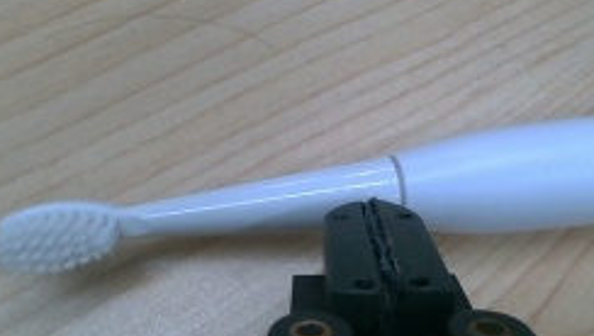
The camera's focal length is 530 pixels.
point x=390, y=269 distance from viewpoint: 8.1 cm
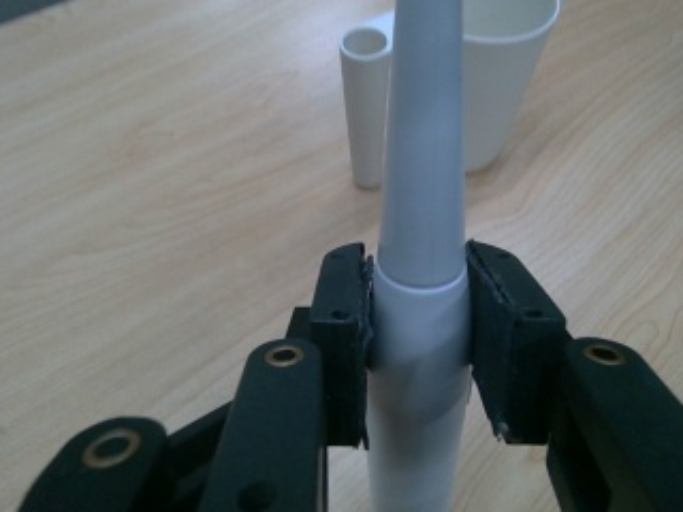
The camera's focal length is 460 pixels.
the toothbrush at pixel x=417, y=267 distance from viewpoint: 8.8 cm
